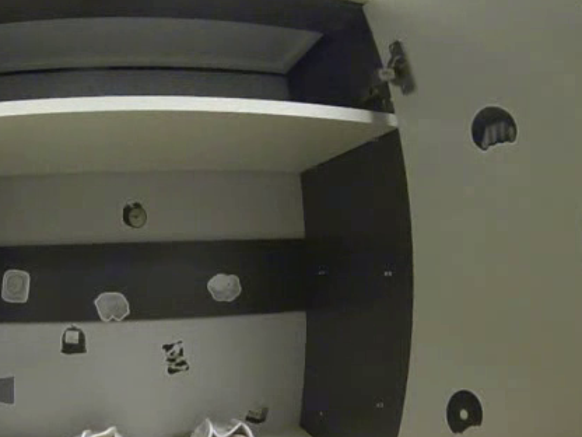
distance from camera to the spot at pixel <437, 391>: 38 centimetres.
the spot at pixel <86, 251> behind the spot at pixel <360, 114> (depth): 8 centimetres.
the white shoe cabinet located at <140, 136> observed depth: 45 centimetres.
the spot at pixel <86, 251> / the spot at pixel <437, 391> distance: 47 centimetres.
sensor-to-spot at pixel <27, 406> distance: 48 centimetres.
